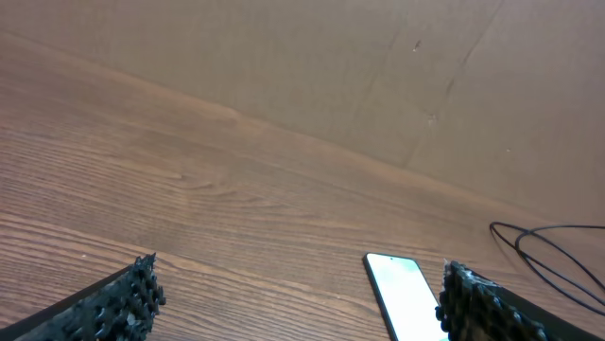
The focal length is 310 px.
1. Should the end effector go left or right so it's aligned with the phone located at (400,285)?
right
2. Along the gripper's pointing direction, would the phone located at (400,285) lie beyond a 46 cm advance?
no
